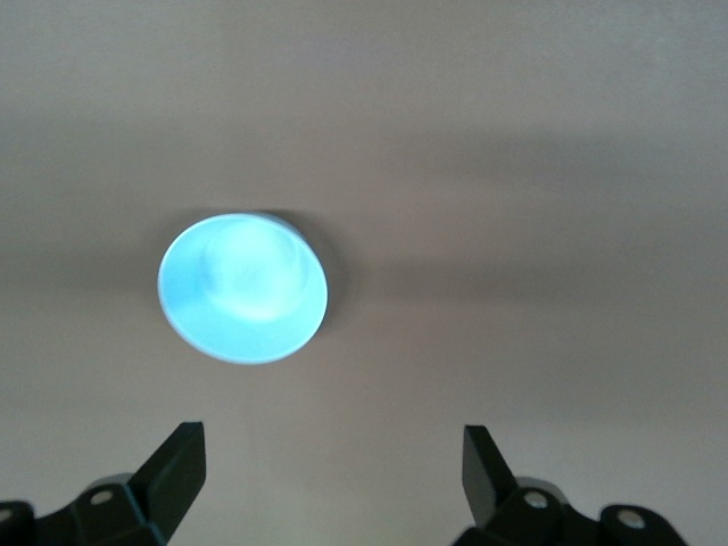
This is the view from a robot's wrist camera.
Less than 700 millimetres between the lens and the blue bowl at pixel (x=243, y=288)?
Yes.

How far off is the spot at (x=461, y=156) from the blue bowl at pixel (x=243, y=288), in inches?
About 7.9 inches.

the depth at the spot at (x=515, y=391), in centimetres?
About 41.7 centimetres.

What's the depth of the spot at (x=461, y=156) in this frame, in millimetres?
About 325 millimetres.

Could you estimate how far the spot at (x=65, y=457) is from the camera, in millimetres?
About 436 millimetres.

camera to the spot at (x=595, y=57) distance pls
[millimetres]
About 299 millimetres.

